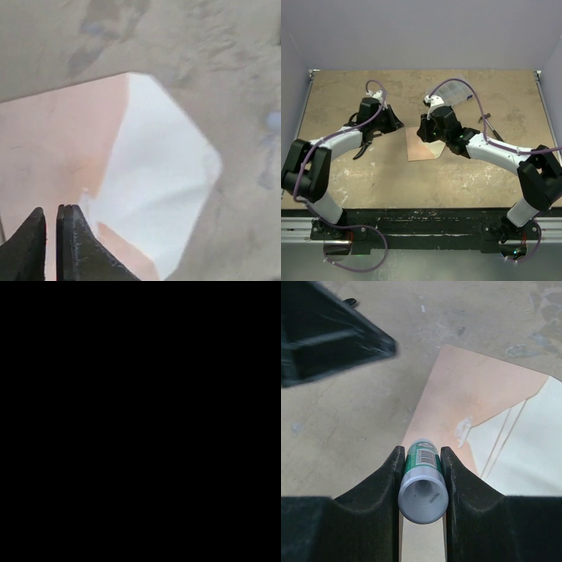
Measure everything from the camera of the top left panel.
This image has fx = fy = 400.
The camera sees pixel (221, 56) at a depth of 35.0 centimetres.
The camera is separated from pixel (136, 177) by 28.0 centimetres.
Checking pixel (180, 124) against pixel (33, 78), the farther from the camera turns out to be pixel (180, 124).
Comparing how far pixel (231, 59) and pixel (77, 141) are from the camera, the nearer is pixel (77, 141).
Looking through the camera, pixel (239, 180) is about 38.0 centimetres away.
The vector from pixel (239, 180) to pixel (136, 177) has a length of 13.6 centimetres.
